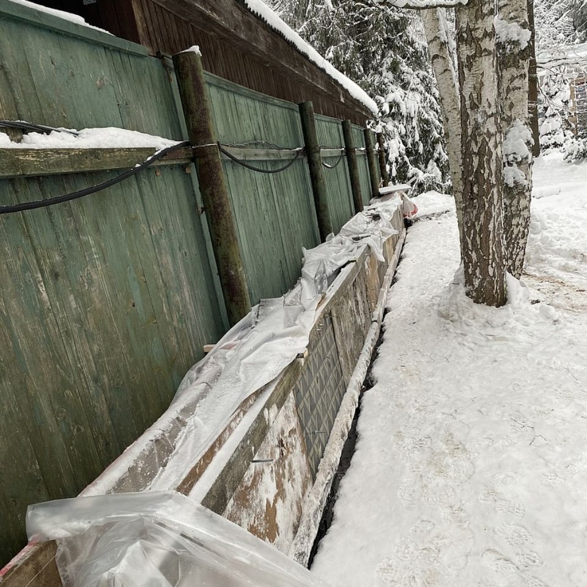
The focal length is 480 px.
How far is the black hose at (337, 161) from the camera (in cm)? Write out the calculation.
Endpoints: (323, 166), (345, 154)
True span ≈ 37.1 cm
Span in pixels = √((345 − 323)² + (166 − 154)²) = 25 px
Distance from the camera = focal length × true span ÷ span in pixels = 480 × 37.1 ÷ 25 = 712.3 cm
